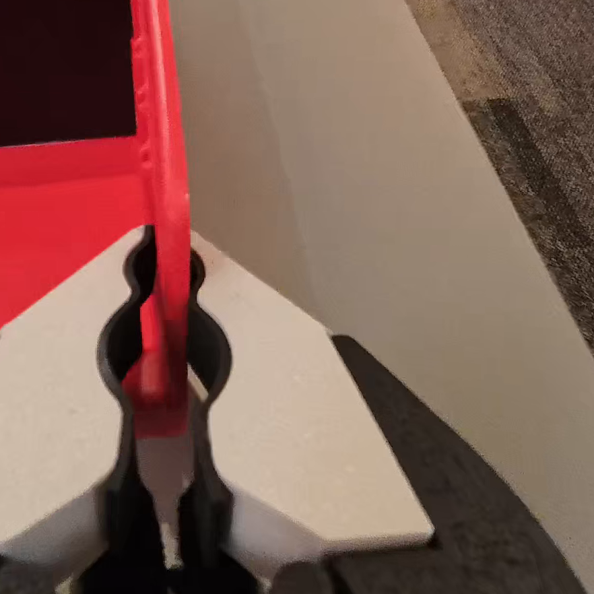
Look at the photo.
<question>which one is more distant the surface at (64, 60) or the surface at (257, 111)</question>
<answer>Looks like the surface at (257, 111).</answer>
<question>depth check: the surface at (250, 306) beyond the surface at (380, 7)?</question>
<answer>no</answer>
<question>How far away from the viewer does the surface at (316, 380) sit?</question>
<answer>I'd say 8.9 cm.</answer>
